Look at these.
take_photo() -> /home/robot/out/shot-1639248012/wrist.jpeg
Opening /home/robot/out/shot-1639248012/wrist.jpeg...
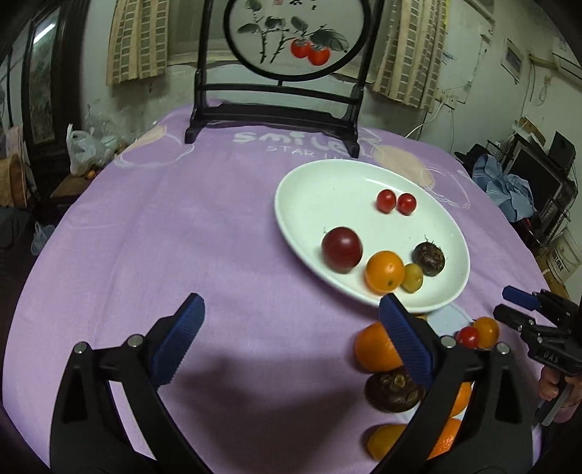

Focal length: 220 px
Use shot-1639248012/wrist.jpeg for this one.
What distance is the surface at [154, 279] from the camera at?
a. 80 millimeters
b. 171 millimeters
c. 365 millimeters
b
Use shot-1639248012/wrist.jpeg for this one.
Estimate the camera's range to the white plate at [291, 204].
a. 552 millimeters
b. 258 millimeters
b
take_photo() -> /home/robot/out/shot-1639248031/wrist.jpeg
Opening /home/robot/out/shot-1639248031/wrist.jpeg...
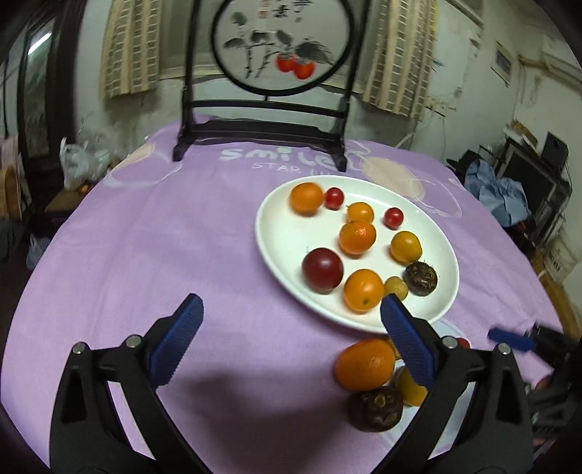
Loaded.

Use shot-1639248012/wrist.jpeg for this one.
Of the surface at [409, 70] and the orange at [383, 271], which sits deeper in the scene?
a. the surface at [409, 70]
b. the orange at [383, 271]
a
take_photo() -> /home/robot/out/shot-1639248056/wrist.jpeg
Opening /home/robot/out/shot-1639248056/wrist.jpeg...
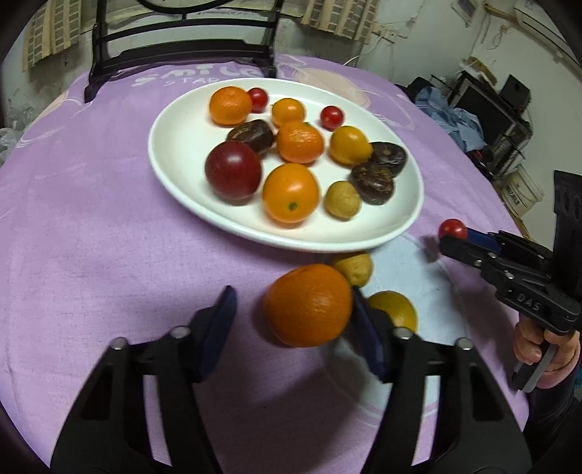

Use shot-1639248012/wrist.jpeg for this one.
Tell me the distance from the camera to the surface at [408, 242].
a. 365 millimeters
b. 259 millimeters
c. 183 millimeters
b
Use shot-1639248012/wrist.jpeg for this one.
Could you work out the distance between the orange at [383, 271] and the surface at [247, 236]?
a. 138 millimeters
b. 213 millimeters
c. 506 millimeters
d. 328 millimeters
a
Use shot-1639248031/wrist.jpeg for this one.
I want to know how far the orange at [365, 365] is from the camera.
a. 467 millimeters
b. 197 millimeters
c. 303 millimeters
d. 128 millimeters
d
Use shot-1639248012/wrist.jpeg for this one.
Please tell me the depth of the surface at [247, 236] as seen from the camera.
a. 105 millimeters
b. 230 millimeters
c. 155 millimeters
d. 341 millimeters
b
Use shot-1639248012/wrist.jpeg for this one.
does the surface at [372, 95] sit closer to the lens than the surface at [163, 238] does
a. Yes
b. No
b
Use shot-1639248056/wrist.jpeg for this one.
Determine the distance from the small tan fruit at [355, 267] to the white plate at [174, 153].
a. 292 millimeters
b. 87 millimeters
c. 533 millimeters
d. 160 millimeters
d
